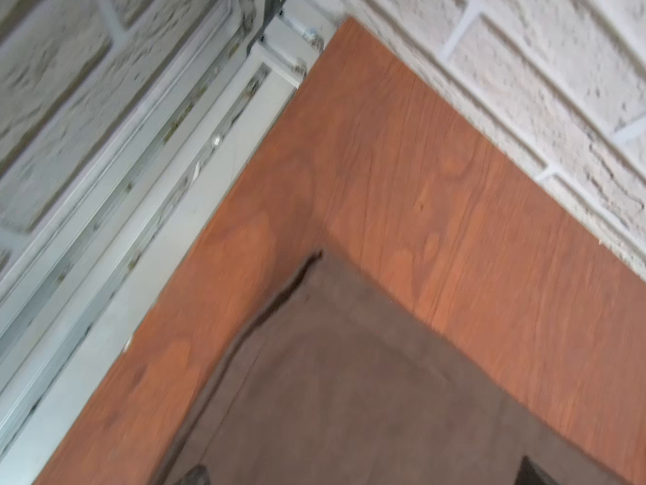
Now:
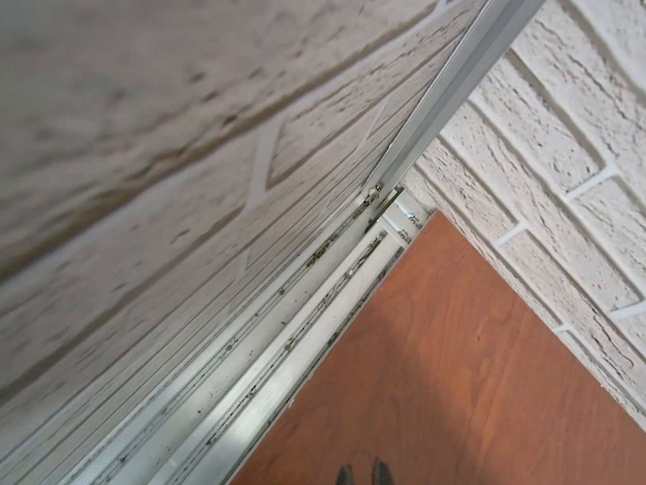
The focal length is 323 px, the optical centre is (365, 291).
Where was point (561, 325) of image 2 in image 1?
[545, 168]
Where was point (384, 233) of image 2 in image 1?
[266, 69]
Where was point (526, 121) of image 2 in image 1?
out of view
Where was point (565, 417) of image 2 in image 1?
[547, 289]
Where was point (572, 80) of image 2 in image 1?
out of view
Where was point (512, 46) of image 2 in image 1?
out of view
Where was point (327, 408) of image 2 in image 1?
[187, 338]
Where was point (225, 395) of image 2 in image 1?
[44, 344]
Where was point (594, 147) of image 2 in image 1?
out of view
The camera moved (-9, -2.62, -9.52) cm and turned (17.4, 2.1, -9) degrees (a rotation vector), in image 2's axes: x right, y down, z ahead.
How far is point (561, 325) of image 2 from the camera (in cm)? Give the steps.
Match in image 1: (545, 168)
Lens distortion: small, but non-square pixels can throw off triangulation
Depth by eye ≈ 41.8 cm
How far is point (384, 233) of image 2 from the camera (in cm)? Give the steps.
Match in image 1: (266, 69)
Lens distortion: small, but non-square pixels can throw off triangulation
Depth by eye ≈ 38.4 cm
